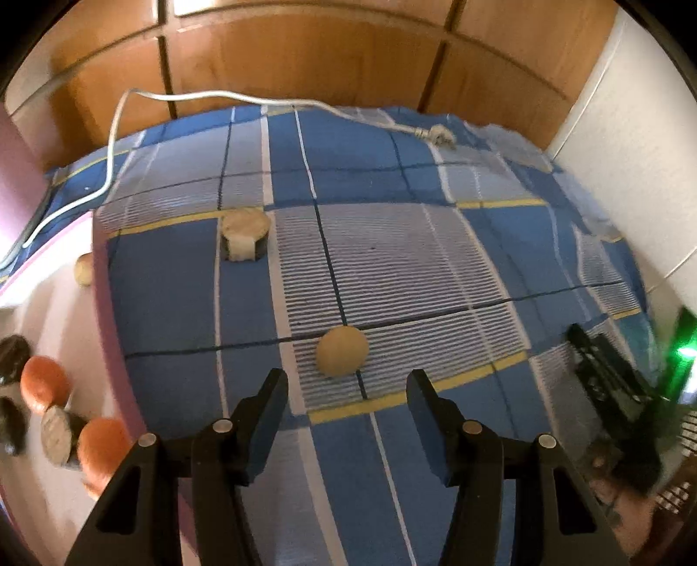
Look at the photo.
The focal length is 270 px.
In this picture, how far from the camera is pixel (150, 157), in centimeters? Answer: Approximately 20.7 cm.
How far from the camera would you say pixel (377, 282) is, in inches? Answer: Approximately 7.1 in.
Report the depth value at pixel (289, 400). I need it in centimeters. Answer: Approximately 13.4 cm.
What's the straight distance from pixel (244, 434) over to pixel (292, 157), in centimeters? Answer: Approximately 24.1 cm.
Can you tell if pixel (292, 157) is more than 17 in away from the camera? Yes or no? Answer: No.
